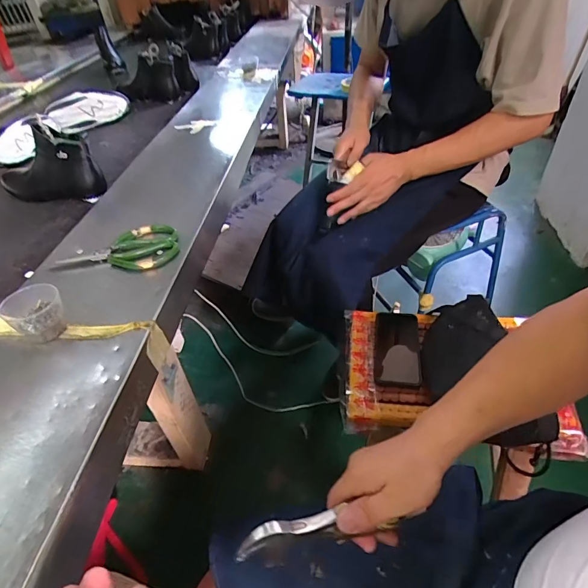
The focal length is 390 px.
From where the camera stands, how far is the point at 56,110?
3.496ft

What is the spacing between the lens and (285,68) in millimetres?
2293

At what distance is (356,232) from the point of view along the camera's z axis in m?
0.822

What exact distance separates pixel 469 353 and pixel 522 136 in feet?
1.363

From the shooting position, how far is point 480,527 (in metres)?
0.422

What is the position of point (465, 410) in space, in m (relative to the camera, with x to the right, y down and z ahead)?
(0.166, 0.113, 0.383)

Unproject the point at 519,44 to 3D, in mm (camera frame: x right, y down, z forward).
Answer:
(373, -413, 655)

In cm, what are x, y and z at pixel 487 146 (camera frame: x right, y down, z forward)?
(36.3, -27.7, 74.3)

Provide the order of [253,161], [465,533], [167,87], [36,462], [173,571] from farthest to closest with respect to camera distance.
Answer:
1. [253,161]
2. [167,87]
3. [173,571]
4. [465,533]
5. [36,462]

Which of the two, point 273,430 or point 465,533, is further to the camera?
point 273,430

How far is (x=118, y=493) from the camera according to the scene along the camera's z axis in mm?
974

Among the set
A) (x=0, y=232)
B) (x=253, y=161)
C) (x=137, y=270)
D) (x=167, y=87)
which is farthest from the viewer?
(x=253, y=161)

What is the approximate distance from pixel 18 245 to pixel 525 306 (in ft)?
4.589

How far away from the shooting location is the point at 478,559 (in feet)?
1.283

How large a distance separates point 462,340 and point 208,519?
758 mm

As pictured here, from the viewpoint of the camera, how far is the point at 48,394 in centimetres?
42.1

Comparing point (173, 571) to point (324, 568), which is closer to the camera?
point (324, 568)

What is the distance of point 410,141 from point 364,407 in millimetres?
699

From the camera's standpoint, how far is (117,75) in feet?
5.164

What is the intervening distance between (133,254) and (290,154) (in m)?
1.777

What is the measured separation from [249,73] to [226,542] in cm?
131.5

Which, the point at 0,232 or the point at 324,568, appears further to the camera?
the point at 0,232

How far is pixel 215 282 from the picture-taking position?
1.410 metres
